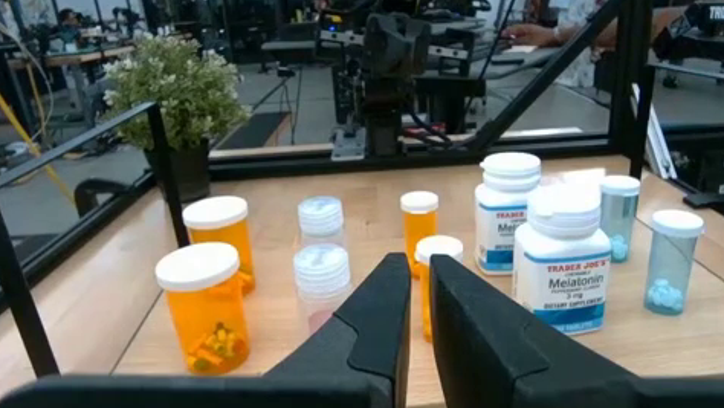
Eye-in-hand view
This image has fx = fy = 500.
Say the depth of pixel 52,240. ~57 cm
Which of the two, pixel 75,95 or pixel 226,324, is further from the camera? pixel 75,95
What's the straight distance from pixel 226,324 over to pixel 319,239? ~9 cm
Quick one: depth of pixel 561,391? ~5 cm
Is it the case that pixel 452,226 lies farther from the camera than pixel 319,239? yes
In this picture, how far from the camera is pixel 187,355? ~29 cm
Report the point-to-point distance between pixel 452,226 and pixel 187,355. ~34 cm
